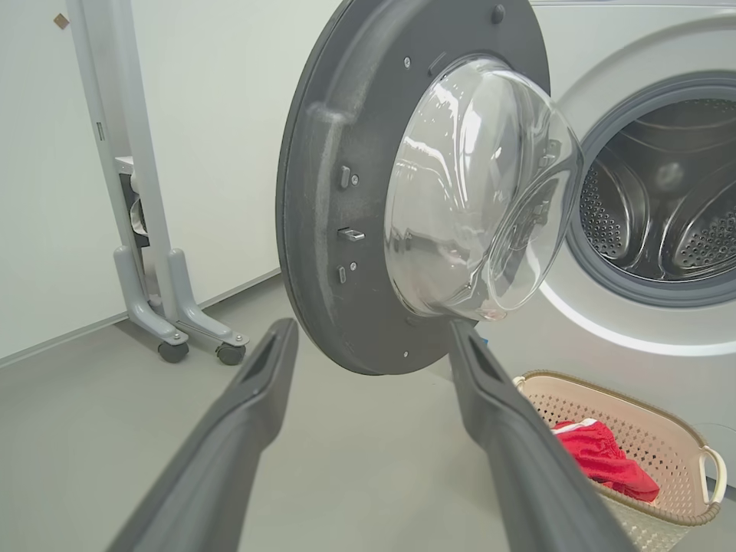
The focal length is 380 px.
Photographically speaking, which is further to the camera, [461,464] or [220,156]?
[220,156]

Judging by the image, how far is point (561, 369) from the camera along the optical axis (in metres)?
0.66

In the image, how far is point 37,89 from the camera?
65.4 centimetres

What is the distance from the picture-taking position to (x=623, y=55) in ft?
1.56

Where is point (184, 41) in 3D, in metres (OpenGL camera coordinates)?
(-0.364, 0.469, -0.755)

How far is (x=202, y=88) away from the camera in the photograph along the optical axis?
81.7 cm

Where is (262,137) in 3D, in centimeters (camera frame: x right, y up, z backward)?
(-26.3, 34.9, -96.1)

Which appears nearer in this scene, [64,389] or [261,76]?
[64,389]

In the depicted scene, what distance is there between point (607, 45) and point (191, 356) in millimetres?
815

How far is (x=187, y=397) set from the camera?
2.008 ft

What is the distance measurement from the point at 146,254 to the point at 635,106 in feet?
3.15

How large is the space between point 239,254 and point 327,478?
684 mm

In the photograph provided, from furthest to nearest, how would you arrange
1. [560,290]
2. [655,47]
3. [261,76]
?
[261,76] > [560,290] > [655,47]

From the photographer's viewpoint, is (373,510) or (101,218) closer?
(373,510)

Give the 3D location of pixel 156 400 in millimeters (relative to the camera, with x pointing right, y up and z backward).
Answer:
(-340, -201, -594)

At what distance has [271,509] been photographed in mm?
477

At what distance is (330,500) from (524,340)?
443 mm

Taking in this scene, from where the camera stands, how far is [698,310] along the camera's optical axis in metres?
0.53

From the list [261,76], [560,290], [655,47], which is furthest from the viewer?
[261,76]

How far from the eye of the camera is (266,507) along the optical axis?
478mm

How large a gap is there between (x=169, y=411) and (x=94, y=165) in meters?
0.54

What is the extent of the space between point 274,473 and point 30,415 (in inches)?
14.71

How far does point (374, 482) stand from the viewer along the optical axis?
1.747 ft
